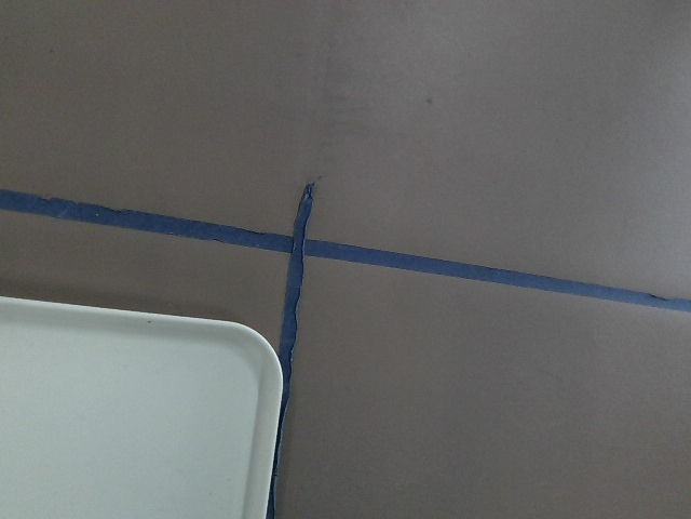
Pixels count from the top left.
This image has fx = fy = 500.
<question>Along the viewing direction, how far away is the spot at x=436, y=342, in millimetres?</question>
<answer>327</answer>
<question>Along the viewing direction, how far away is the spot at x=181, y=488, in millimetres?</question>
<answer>264</answer>
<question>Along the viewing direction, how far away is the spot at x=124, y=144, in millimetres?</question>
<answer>270</answer>
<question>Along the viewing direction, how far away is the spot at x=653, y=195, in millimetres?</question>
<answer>405</answer>
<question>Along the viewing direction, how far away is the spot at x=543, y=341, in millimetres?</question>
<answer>356</answer>
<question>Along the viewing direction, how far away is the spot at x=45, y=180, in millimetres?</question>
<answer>255</answer>
